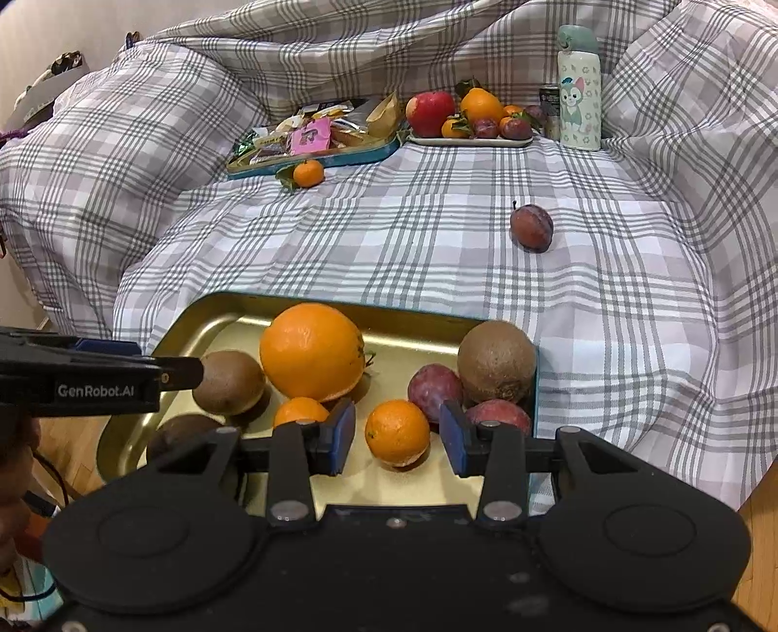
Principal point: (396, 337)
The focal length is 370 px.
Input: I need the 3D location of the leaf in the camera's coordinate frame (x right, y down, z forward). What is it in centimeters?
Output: (-15.9, -20.6, 47.5)
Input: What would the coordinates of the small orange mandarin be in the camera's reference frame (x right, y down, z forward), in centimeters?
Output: (0.0, 6.4, 20.4)
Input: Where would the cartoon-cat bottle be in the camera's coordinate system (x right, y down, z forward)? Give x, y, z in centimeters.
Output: (25.4, -31.2, 39.4)
